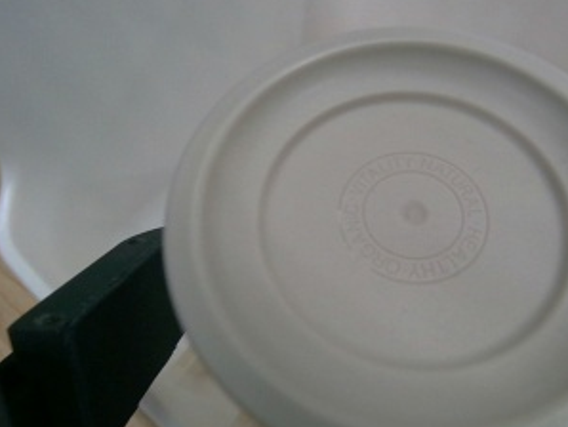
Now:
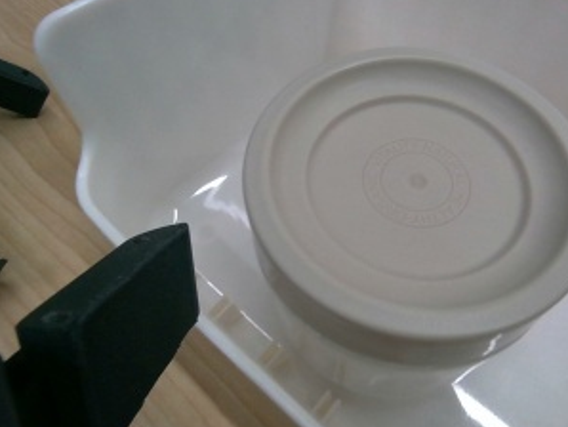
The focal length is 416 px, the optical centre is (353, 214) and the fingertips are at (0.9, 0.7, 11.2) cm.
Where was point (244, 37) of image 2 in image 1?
[198, 26]
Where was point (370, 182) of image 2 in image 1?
[348, 218]
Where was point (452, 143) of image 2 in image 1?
[461, 157]
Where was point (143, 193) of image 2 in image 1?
[77, 235]
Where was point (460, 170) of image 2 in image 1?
[473, 195]
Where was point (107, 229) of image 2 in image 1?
[34, 285]
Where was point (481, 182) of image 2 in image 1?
[503, 210]
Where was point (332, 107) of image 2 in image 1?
[298, 113]
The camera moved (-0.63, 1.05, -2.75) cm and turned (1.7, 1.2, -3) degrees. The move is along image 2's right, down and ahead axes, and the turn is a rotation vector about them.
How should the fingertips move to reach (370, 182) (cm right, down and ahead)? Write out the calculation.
Match in image 1: (348, 218)
Lens distortion: small
With the camera's turn undone = (348, 218) rotated by (-1.7, -1.2, 3) degrees = (339, 230)
Disparity in y = 230 - 182 = 48 px
Pixels from centre = 230 - 214 = 16 px
Depth = (focal length × move down - pixels from centre × move ahead) / disparity = (416 × 1.05 - 16 × (-2.75)) / 48 = (436.8 - (-44)) / 48 = 480.8 / 48 = 10.0 cm
Right of the camera = (x - centre x) × depth / focal length = (370 - 353) × 10.0 / 416 = 0.4 cm
Down from the camera = (y - centre y) × depth / focal length = (182 - 214) × 10.0 / 416 = -0.8 cm
From the fingertips = (right, down, depth) - fingertips = (0.4, -0.8, 10.0) - (0.9, 0.7, 11.2) = (-0.5, -1.5, -1.2) cm
Between the fingers? maybe
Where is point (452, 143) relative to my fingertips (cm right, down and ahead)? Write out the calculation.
Match in image 1: (461, 157)
Lens distortion: small
With the camera's turn undone = (461, 157) rotated by (-1.7, -1.2, 3) degrees = (454, 175)
Disparity in y = 175 - 143 = 32 px
Pixels from centre = 175 - 214 = -39 px
Depth = (focal length × move down - pixels from centre × move ahead) / disparity = (416 × 1.05 - (-39) × (-2.75)) / 32 = (436.8 - 107.25) / 32 = 329.55 / 32 = 10.3 cm
Right of the camera = (x - centre x) × depth / focal length = (452 - 353) × 10.3 / 416 = 2.5 cm
Down from the camera = (y - centre y) × depth / focal length = (143 - 214) × 10.3 / 416 = -1.8 cm
From the fingertips = (right, down, depth) - fingertips = (2.5, -1.8, 10.3) - (0.9, 0.7, 11.2) = (1.6, -2.5, -0.9) cm
Between the fingers? no
